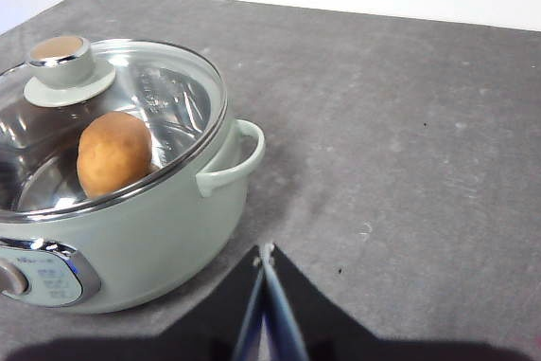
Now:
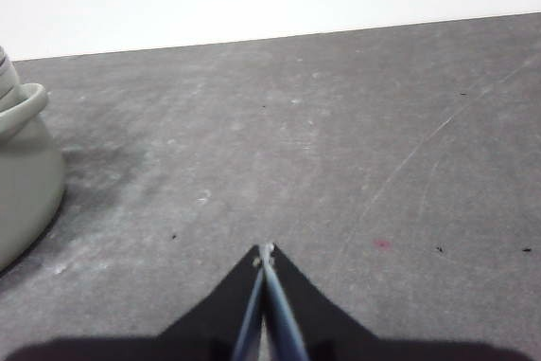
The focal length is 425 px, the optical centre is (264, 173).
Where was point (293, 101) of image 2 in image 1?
[457, 126]
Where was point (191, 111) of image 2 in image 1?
[348, 112]
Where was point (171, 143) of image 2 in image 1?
[330, 151]
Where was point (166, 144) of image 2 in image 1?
[326, 151]
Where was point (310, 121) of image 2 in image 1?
[476, 160]
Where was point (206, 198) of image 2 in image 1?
[368, 233]
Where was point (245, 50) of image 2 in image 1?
[403, 33]
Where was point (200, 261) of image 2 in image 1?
[365, 307]
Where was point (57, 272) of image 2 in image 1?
hidden
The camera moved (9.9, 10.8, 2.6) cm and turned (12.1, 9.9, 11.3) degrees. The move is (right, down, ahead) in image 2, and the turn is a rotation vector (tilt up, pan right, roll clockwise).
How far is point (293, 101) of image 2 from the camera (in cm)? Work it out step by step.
Same point in image 1: (457, 126)
Lens distortion: small
With the camera's turn undone = (457, 126) rotated by (-12.1, -9.9, -11.3) degrees = (370, 188)
Parallax in y = 188 - 101 = 87 px
Pixels from centre = 188 - 173 = 15 px
Depth = (focal length * move down - pixels from centre * move ahead) / parallax = (425 * 10.8 - 15 * 2.6) / 87 = (4590 - 39) / 87 = 4551 / 87 = 52.3 cm
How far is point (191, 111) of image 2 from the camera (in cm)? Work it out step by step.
Same point in image 1: (348, 112)
Lens distortion: small
With the camera's turn undone = (348, 112) rotated by (-12.1, -9.9, -11.3) degrees = (269, 194)
Parallax in y = 194 - 111 = 83 px
Pixels from centre = 194 - 173 = 21 px
Depth = (focal length * move down - pixels from centre * move ahead) / parallax = (425 * 10.8 - 21 * 2.6) / 83 = (4590 - 54.6) / 83 = 4535.4 / 83 = 54.6 cm
